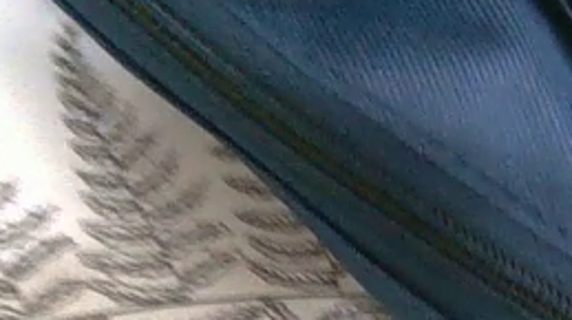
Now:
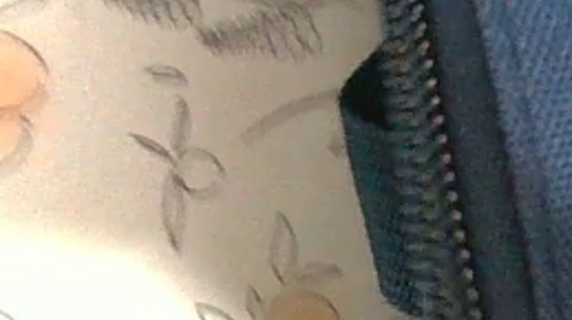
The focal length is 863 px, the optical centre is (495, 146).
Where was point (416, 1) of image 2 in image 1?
moved
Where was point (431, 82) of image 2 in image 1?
moved
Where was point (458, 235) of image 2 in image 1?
moved
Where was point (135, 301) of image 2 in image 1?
out of view
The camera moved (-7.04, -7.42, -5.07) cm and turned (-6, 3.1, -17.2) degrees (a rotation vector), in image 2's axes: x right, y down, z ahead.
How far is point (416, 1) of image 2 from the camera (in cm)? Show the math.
In image 1: it moved, so can't triangulate
Depth: about 7.8 cm
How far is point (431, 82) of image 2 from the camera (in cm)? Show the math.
In image 1: it moved, so can't triangulate
Depth: about 7.8 cm
